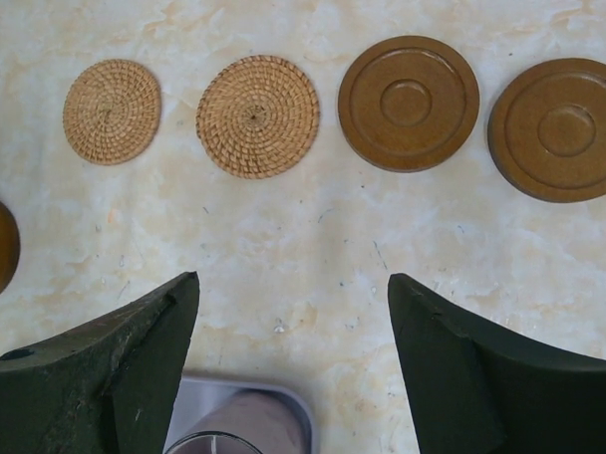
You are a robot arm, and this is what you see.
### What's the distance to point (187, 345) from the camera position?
Roughly 137 mm.

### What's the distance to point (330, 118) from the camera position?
Roughly 326 mm.

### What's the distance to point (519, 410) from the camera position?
Roughly 63 mm.

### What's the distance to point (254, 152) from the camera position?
Roughly 330 mm.

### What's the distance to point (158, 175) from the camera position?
Roughly 347 mm.

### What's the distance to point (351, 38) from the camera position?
Roughly 328 mm.

